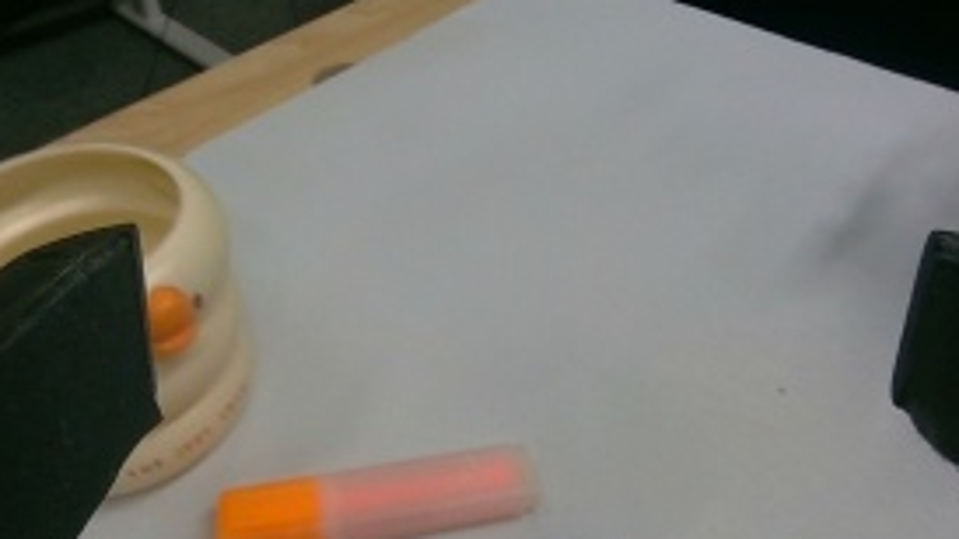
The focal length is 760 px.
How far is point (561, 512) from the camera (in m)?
0.285
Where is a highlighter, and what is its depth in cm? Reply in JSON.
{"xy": [351, 509], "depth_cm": 26.8}
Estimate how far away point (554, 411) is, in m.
0.321
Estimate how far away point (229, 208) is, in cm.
40.9
